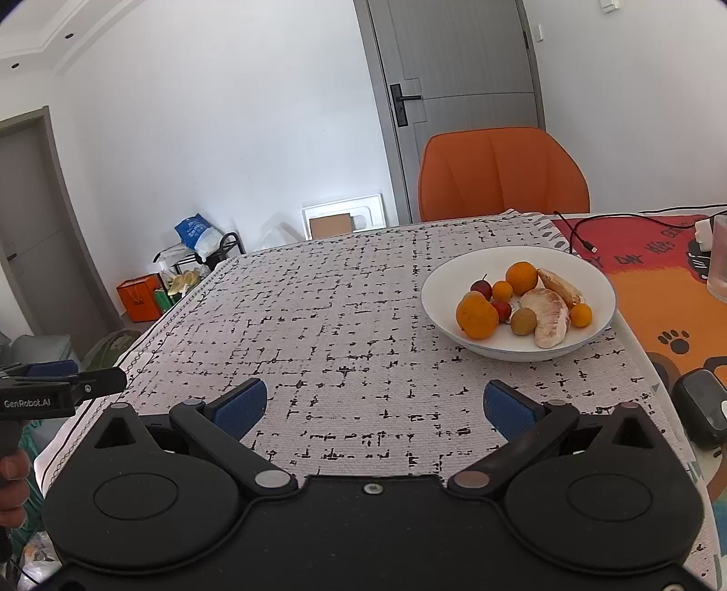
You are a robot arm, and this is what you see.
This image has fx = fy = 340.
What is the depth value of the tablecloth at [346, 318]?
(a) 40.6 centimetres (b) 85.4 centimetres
a

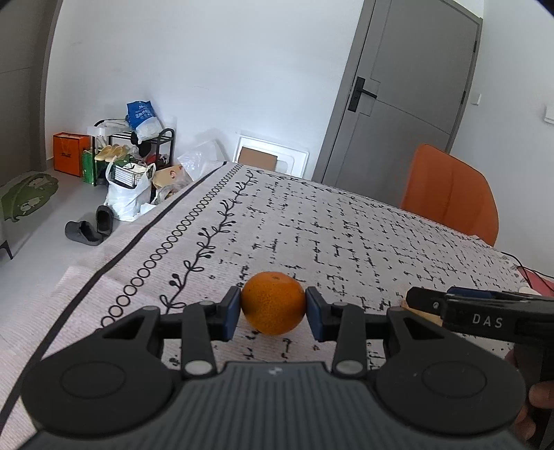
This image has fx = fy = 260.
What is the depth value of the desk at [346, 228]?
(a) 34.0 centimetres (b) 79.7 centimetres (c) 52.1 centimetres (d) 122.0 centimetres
a

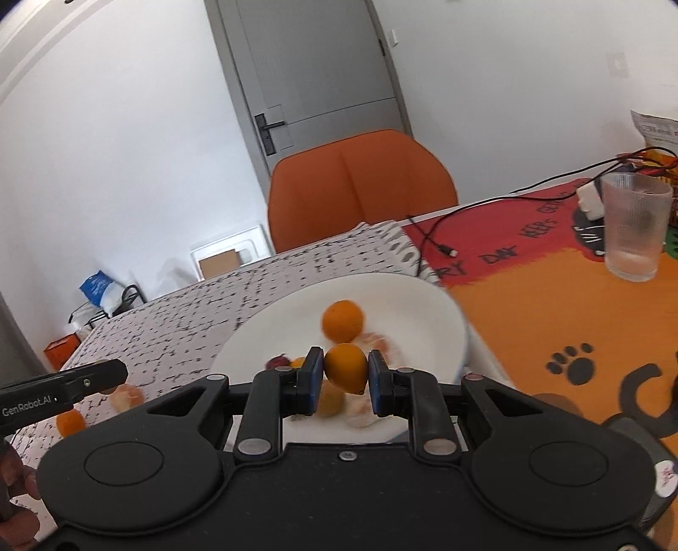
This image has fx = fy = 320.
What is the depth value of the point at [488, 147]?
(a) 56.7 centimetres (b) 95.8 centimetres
b

